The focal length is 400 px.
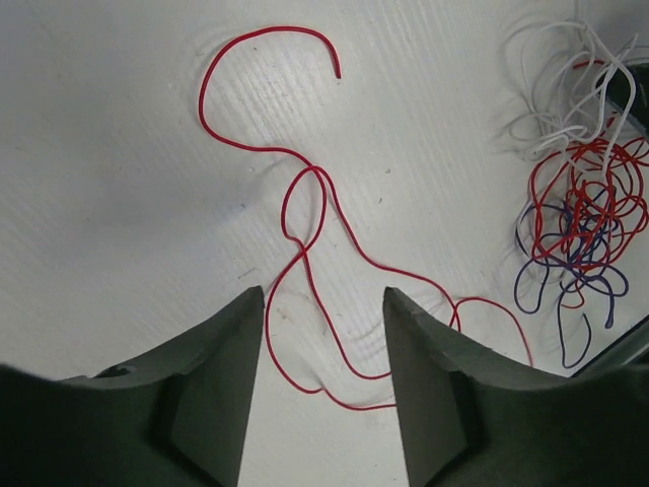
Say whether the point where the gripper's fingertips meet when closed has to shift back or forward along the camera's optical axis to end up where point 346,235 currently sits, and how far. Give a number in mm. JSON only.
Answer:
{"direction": "forward", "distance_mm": 76}

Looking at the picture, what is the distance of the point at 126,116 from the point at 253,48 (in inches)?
2.46

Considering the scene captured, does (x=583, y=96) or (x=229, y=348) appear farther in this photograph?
(x=583, y=96)

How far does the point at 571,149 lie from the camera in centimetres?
26.1

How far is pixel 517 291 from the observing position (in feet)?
0.96

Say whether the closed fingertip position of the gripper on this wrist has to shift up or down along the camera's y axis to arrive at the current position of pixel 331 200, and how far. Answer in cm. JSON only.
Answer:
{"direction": "up", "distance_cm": 4.4}

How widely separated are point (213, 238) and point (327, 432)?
6.39 inches

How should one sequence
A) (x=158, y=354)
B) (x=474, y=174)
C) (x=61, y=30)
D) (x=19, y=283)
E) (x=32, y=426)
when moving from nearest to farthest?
(x=32, y=426), (x=158, y=354), (x=61, y=30), (x=19, y=283), (x=474, y=174)

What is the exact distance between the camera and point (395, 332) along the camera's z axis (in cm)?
12.0

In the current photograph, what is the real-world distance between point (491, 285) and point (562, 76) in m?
0.14

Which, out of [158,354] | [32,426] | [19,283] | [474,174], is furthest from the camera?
[474,174]

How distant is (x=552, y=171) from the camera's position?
26.4 centimetres

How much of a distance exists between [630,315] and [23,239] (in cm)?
45.5

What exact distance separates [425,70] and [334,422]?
22.8 cm

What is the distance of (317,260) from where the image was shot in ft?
0.74

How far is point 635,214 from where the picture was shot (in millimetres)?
310

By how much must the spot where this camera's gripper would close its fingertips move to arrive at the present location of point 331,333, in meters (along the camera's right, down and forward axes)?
(0.004, 0.034, 0.096)

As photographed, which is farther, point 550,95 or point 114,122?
point 550,95

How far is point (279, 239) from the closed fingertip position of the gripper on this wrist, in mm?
70

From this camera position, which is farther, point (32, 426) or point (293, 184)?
point (293, 184)

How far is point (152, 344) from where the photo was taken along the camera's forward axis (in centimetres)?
20.7

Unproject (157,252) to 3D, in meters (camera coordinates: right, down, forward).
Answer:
(-0.082, 0.001, 0.192)

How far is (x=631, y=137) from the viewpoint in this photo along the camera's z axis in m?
0.27

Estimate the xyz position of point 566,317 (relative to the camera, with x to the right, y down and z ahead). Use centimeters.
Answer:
(19.8, 5.6, 32.6)

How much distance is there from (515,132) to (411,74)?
0.272ft

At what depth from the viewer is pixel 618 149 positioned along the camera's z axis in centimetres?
26.6

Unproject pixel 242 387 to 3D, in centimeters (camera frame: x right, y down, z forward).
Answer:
(-2.3, 3.8, 11.0)
